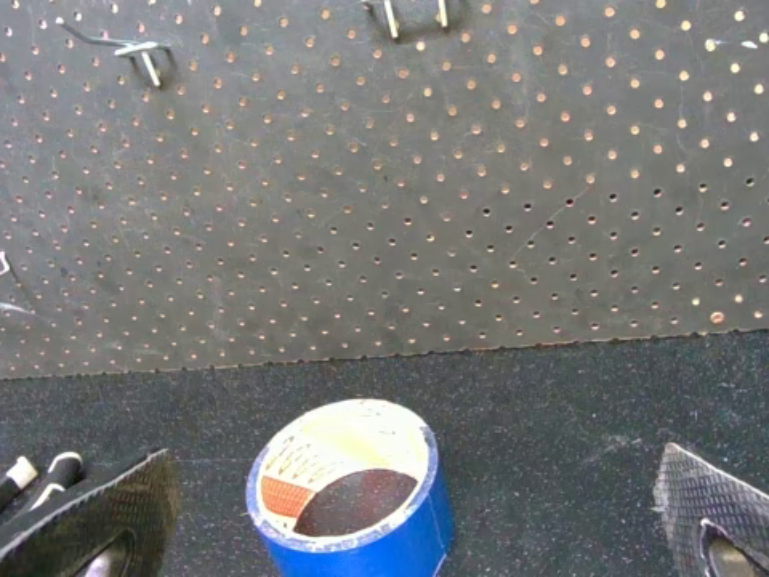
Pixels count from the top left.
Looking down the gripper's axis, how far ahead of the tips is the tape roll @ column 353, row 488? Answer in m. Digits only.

0.131

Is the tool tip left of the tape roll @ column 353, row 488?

no

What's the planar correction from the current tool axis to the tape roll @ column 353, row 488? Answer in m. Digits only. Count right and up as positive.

(-0.038, -0.159)

